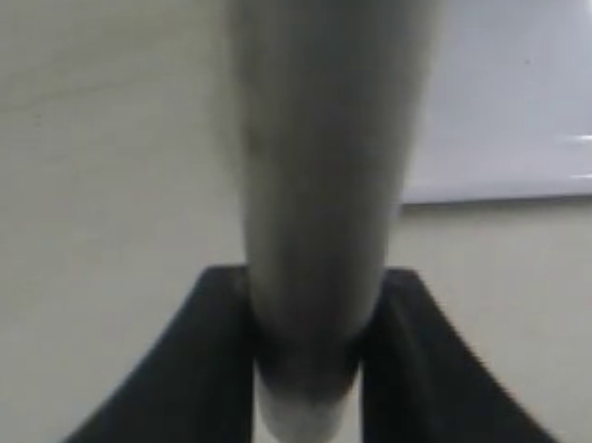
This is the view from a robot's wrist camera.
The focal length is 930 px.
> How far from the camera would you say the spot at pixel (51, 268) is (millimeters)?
255 mm
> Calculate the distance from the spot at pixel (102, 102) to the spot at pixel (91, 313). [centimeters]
5.8 cm
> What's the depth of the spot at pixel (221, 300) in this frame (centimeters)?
10.6 cm
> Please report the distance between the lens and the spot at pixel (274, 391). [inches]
4.6 in
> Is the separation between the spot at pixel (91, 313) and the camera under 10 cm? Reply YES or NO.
NO
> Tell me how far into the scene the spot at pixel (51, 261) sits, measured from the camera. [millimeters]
255 mm
